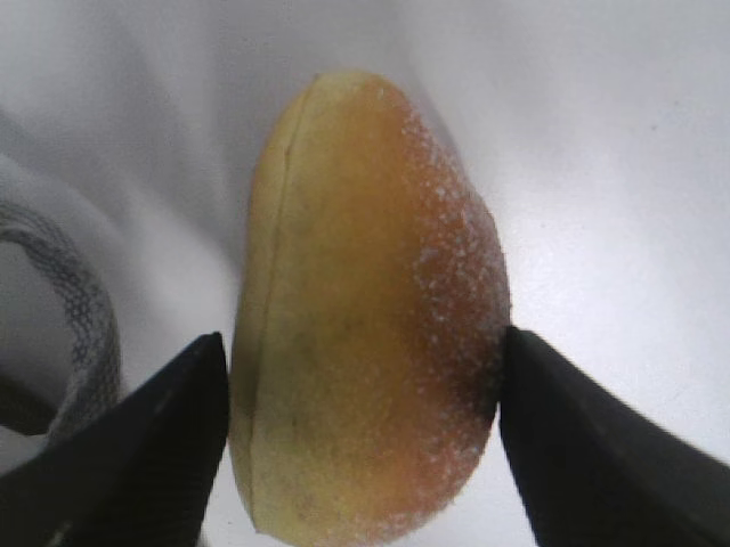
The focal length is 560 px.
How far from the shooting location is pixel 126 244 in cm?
17.1

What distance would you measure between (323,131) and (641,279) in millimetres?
110

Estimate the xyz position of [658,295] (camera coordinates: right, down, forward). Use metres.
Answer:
(0.087, 0.013, 0.168)

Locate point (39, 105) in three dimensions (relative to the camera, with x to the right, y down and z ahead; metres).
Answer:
(-0.091, -0.041, 0.156)

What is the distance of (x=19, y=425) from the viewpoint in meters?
0.173

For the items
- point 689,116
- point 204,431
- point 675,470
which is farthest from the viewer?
point 689,116

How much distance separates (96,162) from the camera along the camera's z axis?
16.2 centimetres

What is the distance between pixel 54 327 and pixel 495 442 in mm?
151

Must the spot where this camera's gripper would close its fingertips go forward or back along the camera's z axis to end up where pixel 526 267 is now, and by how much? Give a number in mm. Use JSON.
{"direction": "forward", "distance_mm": 46}

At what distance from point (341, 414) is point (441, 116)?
0.280 ft

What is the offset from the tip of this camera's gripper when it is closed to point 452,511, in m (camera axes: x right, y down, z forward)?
(0.032, 0.070, 0.086)

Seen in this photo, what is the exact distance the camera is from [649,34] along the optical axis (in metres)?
0.140

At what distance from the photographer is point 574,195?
158mm

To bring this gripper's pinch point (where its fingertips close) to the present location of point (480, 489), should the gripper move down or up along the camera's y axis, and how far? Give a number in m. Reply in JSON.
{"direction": "down", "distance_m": 0.060}

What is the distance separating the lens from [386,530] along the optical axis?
11.5 centimetres

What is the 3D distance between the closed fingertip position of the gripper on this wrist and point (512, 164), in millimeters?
73

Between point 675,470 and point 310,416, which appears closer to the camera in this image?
point 675,470

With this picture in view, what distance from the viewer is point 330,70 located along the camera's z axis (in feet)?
0.485

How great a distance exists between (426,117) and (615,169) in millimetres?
54

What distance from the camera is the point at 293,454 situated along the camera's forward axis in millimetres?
108

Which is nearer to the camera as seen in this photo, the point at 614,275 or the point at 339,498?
the point at 339,498

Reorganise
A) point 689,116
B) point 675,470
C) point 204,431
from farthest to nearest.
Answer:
point 689,116, point 204,431, point 675,470

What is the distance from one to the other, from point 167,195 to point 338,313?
86 millimetres

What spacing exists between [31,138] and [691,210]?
0.613ft

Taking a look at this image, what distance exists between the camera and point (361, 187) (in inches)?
4.14

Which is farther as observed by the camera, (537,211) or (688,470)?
(537,211)

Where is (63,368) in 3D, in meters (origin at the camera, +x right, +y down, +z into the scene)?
(-0.100, 0.038, 0.185)
